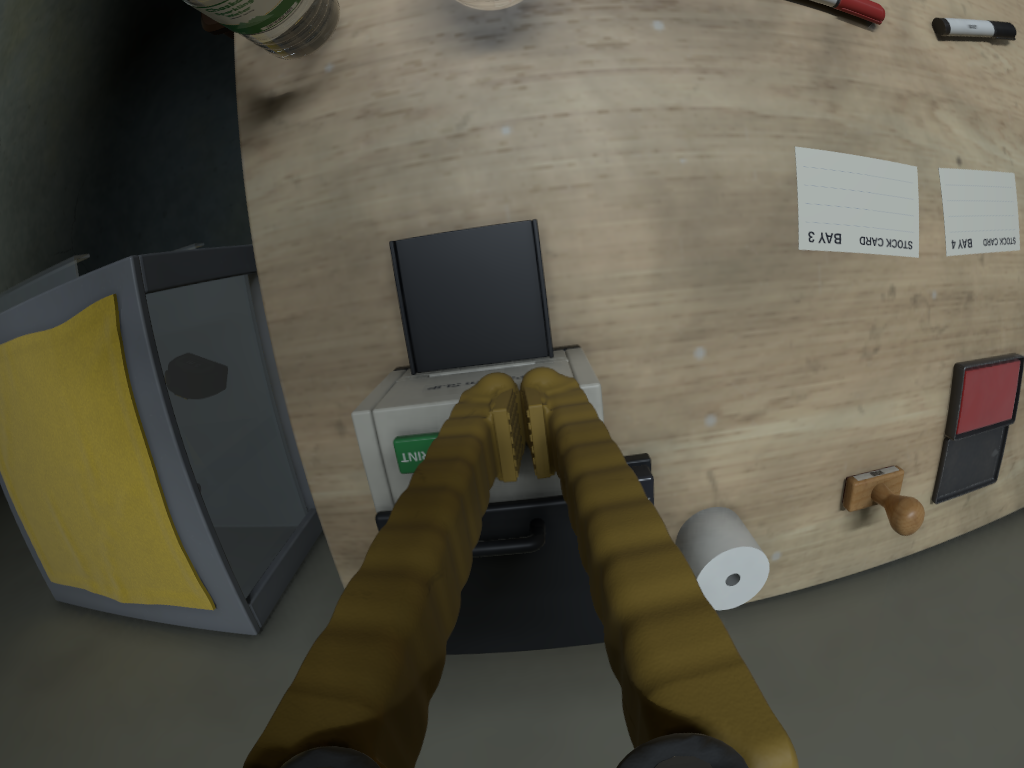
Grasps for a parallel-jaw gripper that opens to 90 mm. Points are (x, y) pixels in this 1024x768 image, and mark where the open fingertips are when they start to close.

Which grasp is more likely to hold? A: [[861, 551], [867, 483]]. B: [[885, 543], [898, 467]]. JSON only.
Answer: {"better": "B", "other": "misses"}

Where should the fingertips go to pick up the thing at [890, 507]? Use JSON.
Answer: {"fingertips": [[880, 544], [904, 466]]}

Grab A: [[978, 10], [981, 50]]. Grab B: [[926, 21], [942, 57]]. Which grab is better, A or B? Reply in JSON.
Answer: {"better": "A", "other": "slips"}

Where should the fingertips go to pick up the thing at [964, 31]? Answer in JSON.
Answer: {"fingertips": [[967, 13], [980, 48]]}

